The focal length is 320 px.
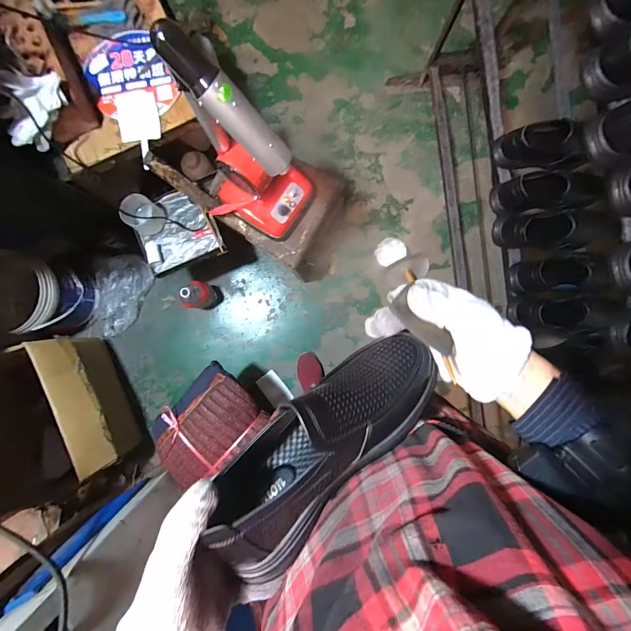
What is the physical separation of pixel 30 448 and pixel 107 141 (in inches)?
41.01

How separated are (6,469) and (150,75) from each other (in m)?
1.266

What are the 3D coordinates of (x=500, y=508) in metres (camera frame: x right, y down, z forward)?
(0.112, 0.117, 0.195)

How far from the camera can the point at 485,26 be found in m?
0.898

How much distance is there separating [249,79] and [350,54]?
17.48 inches

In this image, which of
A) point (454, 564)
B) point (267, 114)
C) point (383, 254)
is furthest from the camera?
point (267, 114)

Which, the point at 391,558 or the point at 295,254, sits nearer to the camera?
the point at 391,558

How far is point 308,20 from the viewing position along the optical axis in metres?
1.414

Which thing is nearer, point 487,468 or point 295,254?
point 487,468

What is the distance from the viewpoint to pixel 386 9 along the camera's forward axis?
4.560 ft

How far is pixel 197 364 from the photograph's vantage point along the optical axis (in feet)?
4.116

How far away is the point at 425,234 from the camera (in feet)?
4.362

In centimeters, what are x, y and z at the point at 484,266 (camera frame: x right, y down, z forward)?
(68.6, -19.9, 130.9)

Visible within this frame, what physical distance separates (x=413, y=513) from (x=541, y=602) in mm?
85

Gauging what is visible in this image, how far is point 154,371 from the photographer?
51.50 inches

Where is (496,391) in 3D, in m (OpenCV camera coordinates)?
(0.163, 0.069, 0.291)

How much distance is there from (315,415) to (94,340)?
129.9 centimetres

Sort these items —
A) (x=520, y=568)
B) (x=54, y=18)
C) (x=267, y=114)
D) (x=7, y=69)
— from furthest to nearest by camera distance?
(x=267, y=114) > (x=54, y=18) > (x=7, y=69) > (x=520, y=568)

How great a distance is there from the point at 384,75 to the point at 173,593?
1.735m

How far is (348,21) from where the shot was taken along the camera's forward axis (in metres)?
1.393

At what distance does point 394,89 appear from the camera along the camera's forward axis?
54.55 inches

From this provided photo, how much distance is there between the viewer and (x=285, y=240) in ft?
3.171

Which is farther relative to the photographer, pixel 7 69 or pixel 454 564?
pixel 7 69
